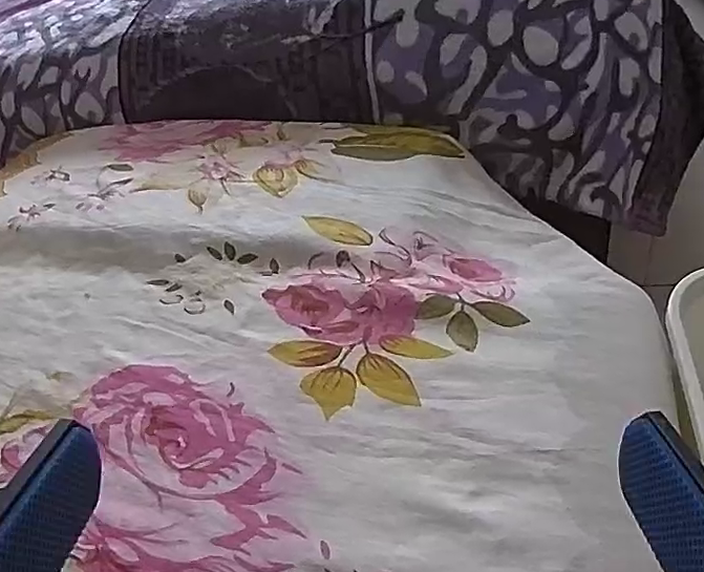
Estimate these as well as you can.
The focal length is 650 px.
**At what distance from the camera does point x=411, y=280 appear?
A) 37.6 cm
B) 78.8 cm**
A

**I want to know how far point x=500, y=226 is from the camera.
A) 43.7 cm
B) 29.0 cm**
A

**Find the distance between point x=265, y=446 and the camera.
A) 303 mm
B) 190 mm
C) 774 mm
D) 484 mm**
A

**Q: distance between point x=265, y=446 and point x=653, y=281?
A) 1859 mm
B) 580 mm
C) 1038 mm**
B

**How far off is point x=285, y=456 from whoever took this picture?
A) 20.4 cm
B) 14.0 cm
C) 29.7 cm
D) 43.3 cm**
C

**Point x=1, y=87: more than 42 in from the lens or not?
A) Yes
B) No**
B

